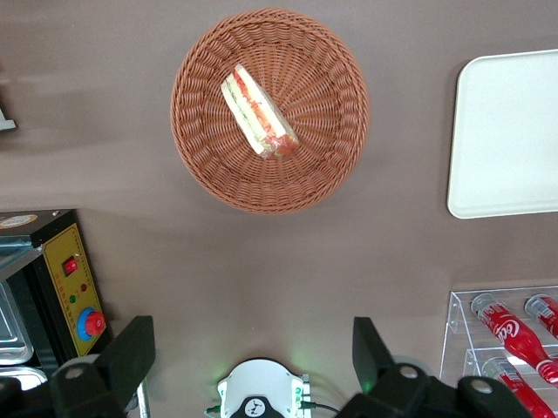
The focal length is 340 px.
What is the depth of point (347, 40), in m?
0.508
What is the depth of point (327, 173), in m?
0.546
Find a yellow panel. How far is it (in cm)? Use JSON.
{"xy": [71, 278], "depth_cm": 58.5}
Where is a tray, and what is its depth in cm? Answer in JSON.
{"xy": [505, 131], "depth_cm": 55.2}
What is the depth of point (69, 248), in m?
0.584
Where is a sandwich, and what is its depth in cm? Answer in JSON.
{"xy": [260, 114], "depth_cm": 44.9}
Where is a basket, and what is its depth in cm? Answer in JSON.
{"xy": [209, 166], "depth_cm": 54.7}
